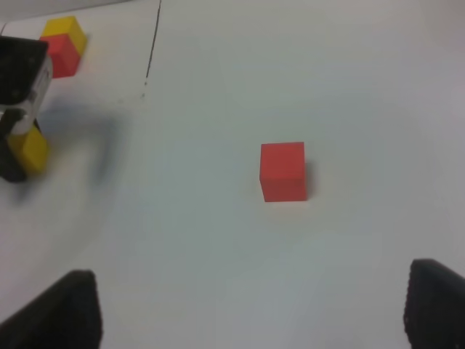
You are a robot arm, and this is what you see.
<question>If a laser pointer held at the red cube at (284, 171) put its dot on the building block template, in which direction across the image was it shining, right or left?
a) left
b) right</question>
<answer>a</answer>
<question>To carry the red cube at (284, 171) over to the building block template, should the arm head toward the left side of the frame?
a) no
b) yes</question>
<answer>b</answer>
<question>If the camera focused exactly on the red cube at (284, 171), would the building block template be blurred because it lies behind the focus or in front of the focus?
a) behind the focus
b) in front of the focus</question>
<answer>a</answer>
